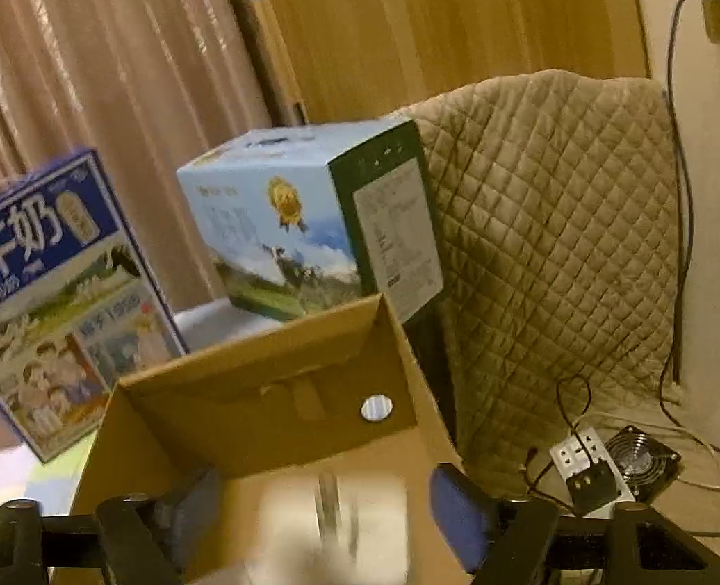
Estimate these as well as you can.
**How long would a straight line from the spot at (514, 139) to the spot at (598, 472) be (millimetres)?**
Around 429 millimetres.

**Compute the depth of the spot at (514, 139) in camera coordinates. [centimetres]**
61.5 centimetres from the camera.

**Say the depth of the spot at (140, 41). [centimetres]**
124.2 centimetres or so.

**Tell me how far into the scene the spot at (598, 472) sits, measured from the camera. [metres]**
Somewhere near 0.582 metres.

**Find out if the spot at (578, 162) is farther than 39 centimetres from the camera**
Yes.

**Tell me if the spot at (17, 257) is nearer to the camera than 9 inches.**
No.

